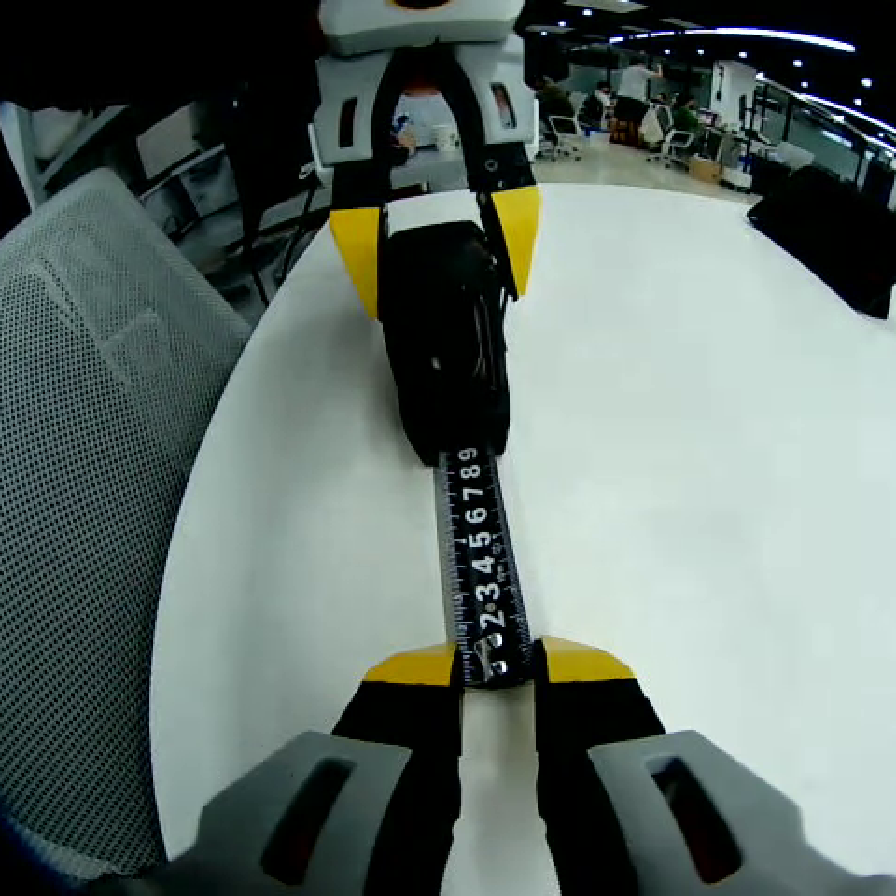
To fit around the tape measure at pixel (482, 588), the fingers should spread 2.4cm.
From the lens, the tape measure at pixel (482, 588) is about 12.8cm away.
